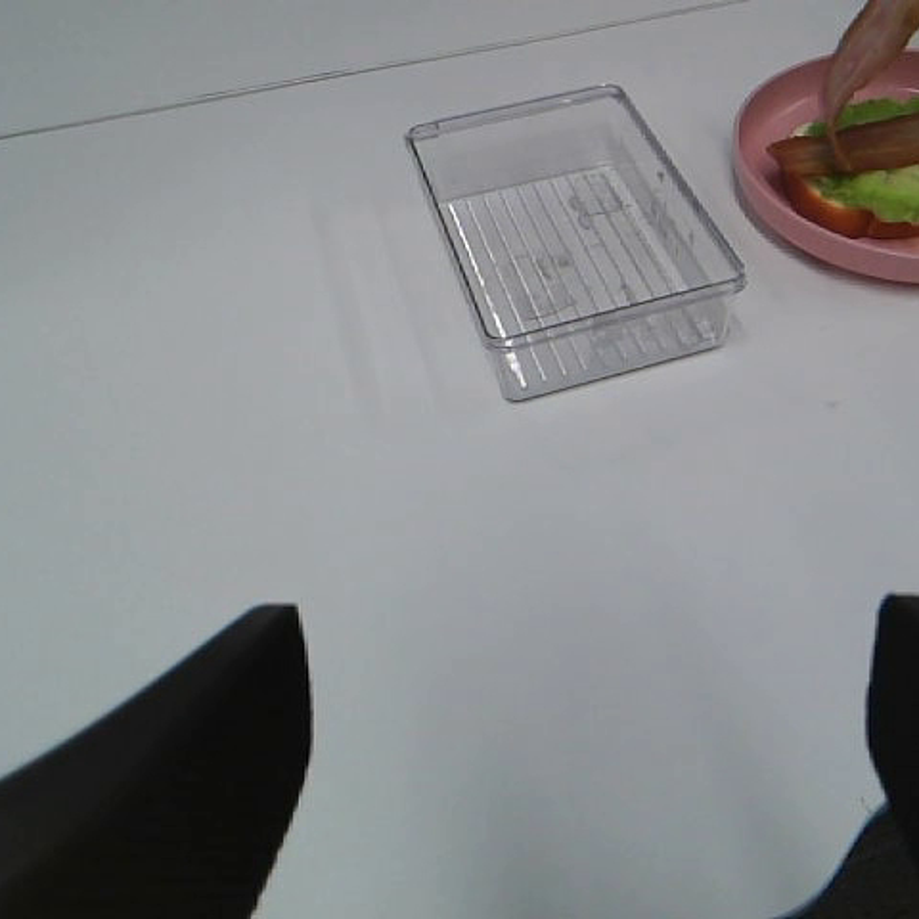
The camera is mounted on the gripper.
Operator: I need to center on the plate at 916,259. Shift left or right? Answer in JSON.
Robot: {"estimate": "right"}
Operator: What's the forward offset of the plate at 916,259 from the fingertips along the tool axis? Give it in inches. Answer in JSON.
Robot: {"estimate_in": 15.3}
